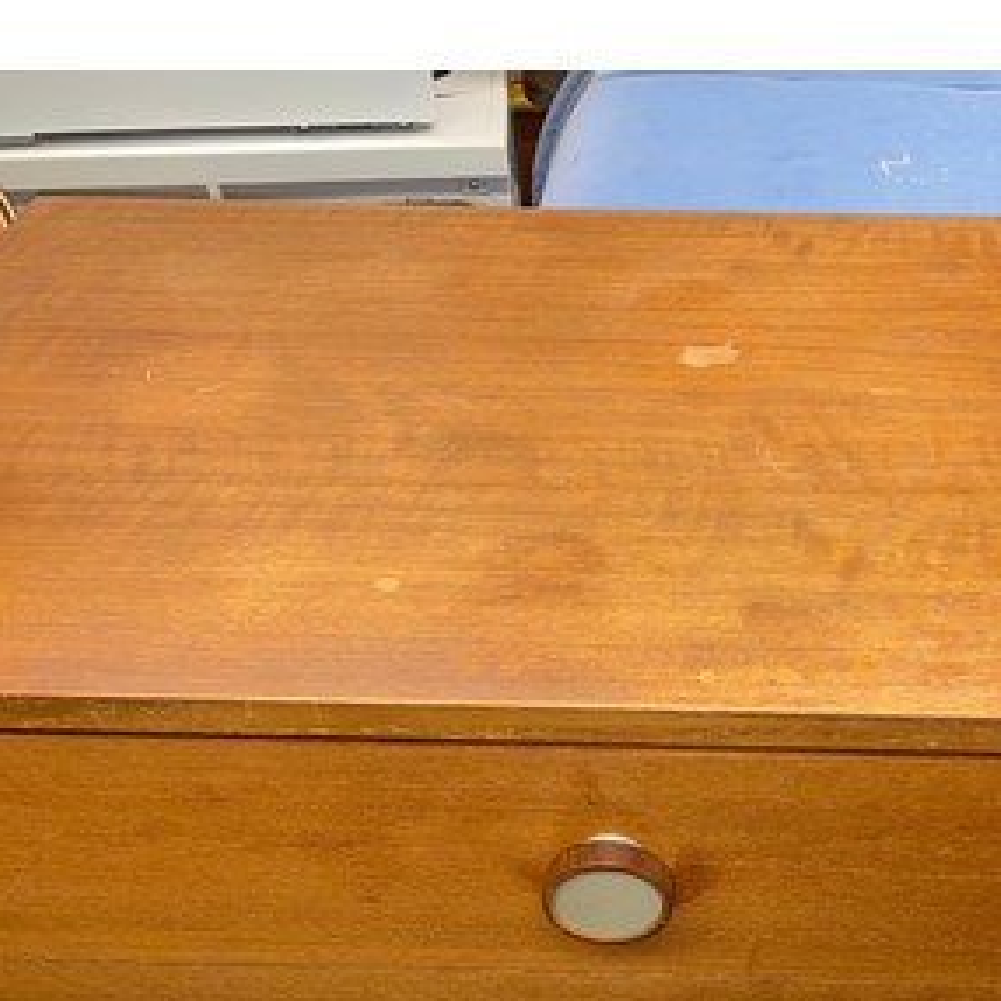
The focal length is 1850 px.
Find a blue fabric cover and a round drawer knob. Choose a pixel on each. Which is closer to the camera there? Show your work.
Blue fabric cover: at (813, 141), depth ≈ 143.8 cm
Round drawer knob: at (607, 890), depth ≈ 79.0 cm
Compare the depths: 79.0 < 143.8
Answer: round drawer knob
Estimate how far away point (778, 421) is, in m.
0.872
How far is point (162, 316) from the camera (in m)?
0.919
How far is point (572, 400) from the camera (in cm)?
87.8
